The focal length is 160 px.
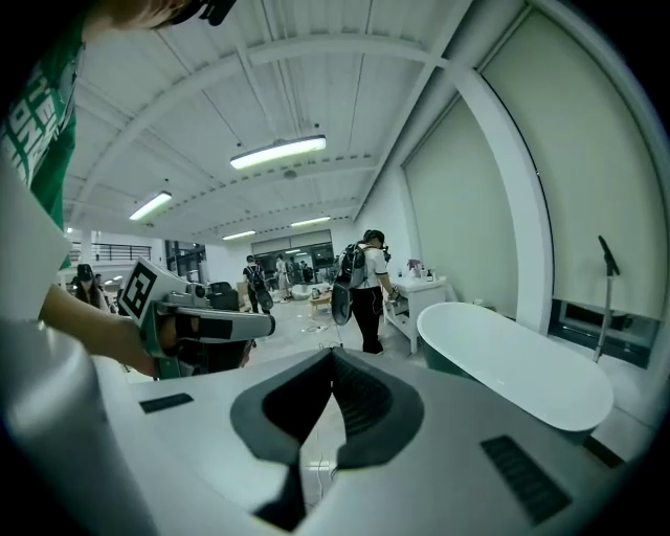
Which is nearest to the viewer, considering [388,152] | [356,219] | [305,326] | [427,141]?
[427,141]

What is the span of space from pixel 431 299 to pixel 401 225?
1335 millimetres

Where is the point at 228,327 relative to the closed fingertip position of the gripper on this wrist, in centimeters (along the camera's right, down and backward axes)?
(-9.3, -0.1, -2.3)

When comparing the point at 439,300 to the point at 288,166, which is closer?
the point at 439,300

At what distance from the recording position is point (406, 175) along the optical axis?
2170 mm

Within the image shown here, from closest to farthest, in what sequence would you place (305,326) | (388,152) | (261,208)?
1. (388,152)
2. (305,326)
3. (261,208)

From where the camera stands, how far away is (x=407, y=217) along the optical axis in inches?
86.91

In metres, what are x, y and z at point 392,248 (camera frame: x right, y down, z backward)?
(1.107, -0.447, -2.921)

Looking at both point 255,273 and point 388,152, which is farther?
point 255,273

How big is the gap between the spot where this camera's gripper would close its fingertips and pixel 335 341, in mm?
2319

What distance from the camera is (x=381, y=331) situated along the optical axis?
2.306 meters

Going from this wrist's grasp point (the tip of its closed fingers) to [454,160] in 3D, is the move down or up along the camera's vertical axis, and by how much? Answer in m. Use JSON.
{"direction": "up", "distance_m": 1.193}

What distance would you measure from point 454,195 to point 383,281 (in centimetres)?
121.0

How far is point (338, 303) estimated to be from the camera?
5.645ft

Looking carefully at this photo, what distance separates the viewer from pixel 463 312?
3.424 feet

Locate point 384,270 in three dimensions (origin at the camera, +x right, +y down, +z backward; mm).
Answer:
(504, -13, -1543)

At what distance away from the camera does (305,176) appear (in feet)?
7.871

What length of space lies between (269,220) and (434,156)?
4152mm

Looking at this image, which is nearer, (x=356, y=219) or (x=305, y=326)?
(x=305, y=326)

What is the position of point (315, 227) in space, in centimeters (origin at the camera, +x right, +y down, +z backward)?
(-55.0, -129.7, -452.2)

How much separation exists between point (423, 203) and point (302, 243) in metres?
3.392

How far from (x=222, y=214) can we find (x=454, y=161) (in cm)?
472.5

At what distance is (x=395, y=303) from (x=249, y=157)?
239.1 centimetres

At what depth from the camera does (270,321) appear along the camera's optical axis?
0.500 ft

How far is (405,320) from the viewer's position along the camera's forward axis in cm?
172.7

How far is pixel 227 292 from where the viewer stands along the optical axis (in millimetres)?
2020

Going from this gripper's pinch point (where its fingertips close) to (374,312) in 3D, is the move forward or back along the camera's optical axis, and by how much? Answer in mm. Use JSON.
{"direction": "forward", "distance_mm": 1459}
